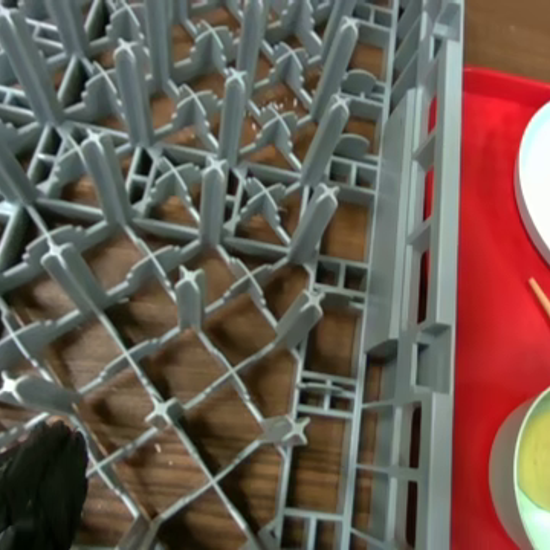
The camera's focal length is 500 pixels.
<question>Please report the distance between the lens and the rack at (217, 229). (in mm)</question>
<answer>Somewhere near 273 mm.</answer>
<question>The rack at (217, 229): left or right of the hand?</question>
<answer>Left, no doubt.</answer>
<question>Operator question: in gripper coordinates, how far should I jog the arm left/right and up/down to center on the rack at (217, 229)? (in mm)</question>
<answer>Move the gripper 59 mm to the left and 25 mm down.</answer>
